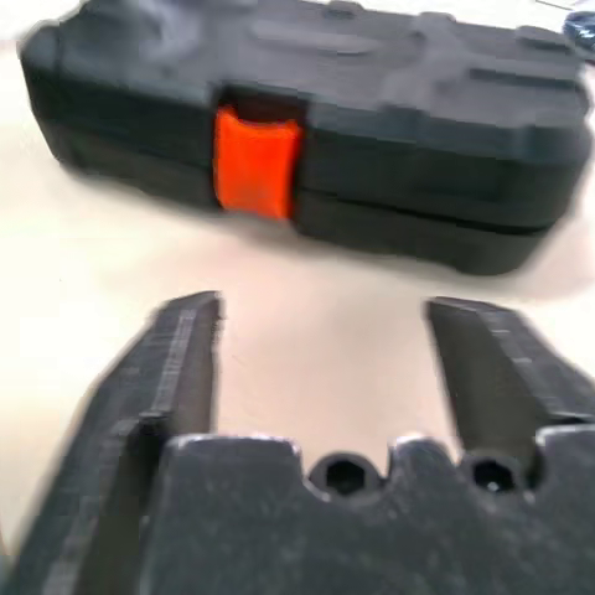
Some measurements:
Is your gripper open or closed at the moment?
My gripper is open, with a wide gap between its two fingers.
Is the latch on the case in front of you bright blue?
No, the latch on the case is orange-red.
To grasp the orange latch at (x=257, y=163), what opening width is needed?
approximately 0.031 m
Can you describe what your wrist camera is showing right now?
A dark, hard-looking case with an orange-red latch lies on a pale surface. My black gripper fingers are in the foreground, with nothing between them. A small part of a shiny bluish object shows at the upper right edge.
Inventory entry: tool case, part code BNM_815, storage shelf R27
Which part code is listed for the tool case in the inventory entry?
The listed part code is BNM_815.
